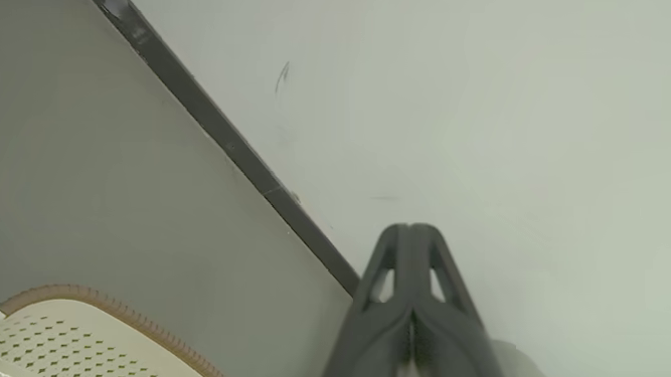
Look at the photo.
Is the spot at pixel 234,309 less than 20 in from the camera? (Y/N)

N

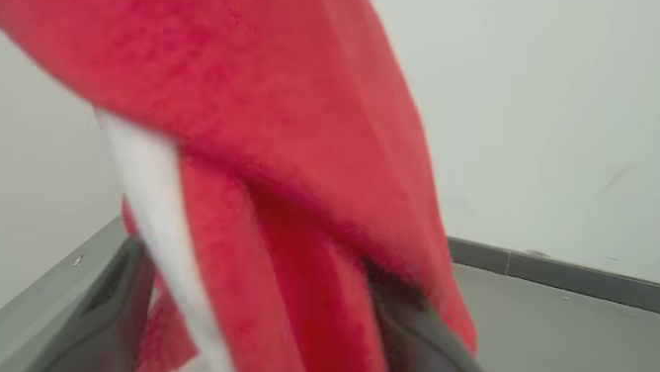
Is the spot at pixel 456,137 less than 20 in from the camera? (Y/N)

N

